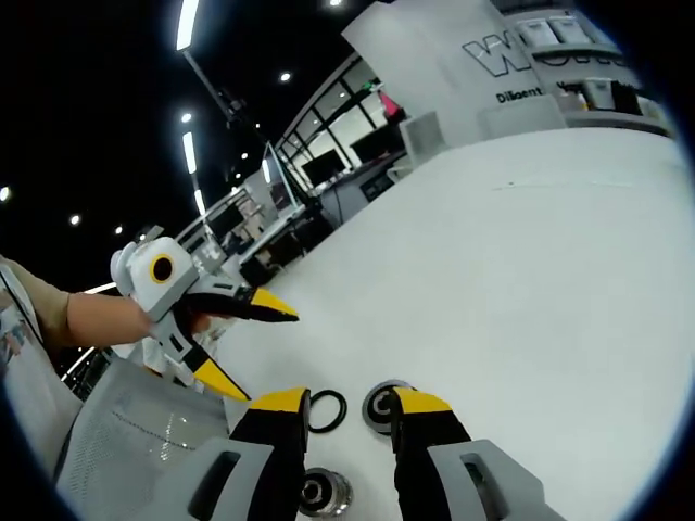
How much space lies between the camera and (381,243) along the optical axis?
0.430m

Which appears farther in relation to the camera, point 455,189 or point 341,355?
point 455,189

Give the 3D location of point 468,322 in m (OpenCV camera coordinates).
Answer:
(0.106, 0.042, 0.183)

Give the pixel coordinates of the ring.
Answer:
[324,408]

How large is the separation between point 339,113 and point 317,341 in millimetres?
3893

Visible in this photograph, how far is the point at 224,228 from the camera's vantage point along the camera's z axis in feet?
9.849

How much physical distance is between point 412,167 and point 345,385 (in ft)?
5.178

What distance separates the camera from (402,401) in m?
0.087

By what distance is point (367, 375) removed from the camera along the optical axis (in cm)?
20.0

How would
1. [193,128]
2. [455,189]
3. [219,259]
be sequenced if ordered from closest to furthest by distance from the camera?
[455,189] < [193,128] < [219,259]

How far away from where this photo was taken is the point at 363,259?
414 millimetres

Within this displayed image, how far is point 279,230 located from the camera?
65.6cm

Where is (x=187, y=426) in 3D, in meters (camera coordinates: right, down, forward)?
(-0.215, 0.199, 0.196)

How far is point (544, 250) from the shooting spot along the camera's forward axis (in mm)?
183

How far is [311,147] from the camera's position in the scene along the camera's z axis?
3.962 metres

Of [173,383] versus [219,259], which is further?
[219,259]

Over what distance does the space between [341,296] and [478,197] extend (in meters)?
0.316

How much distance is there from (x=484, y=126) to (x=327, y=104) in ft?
10.784
